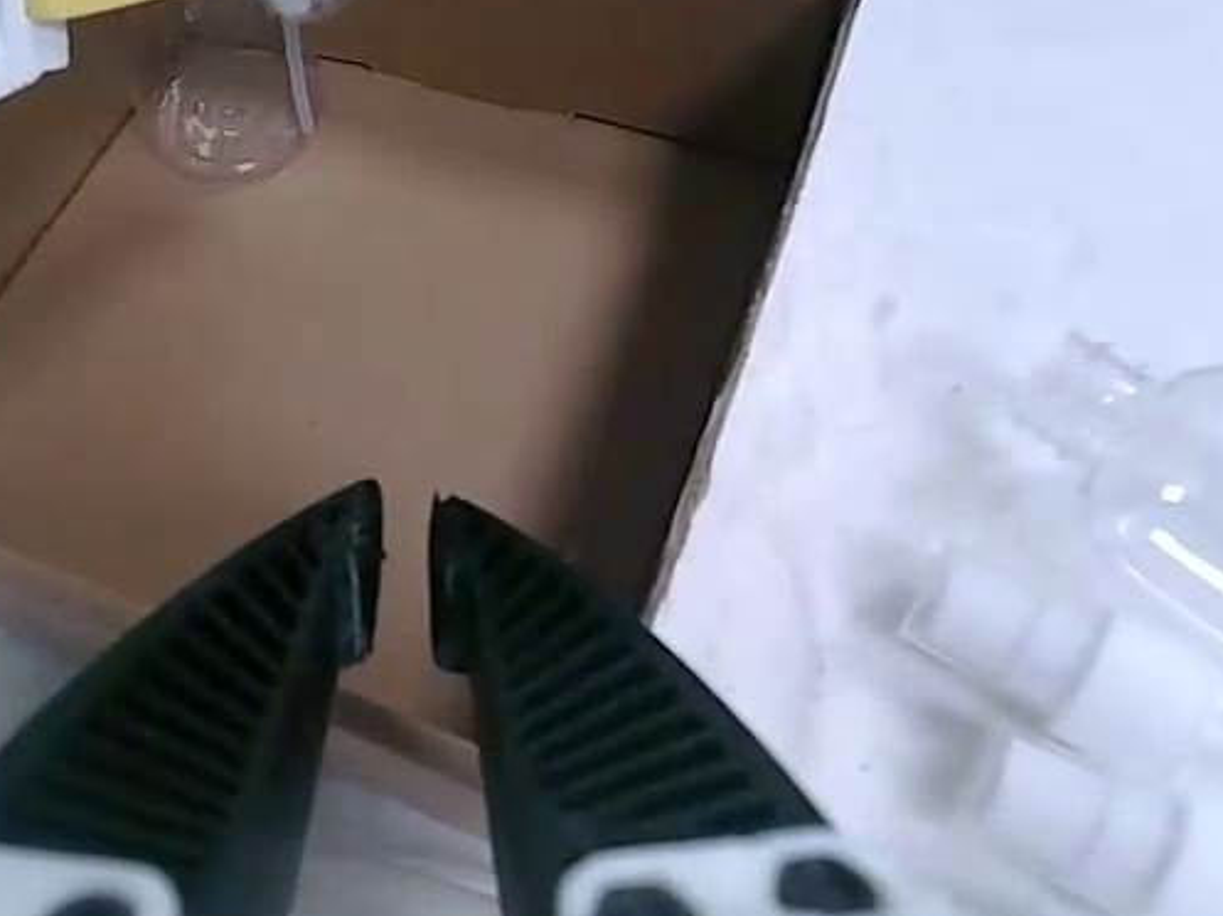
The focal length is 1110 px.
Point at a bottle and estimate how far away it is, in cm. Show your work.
Pixel: (1138, 855)
Edges: (1085, 905), (1164, 792)
Apparent size = sqrt((1164 - 1085)**2 + (905 - 792)**2) = 138 px
Real size ~ 2.2 cm
Depth = focal length * real size / apparent size = 1110 * 2.2 / 138 = 17.7 cm
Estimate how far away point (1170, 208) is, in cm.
24.1
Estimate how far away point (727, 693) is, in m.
0.194
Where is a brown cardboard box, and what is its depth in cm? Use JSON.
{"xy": [55, 370], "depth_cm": 24.2}
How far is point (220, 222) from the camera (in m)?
0.262
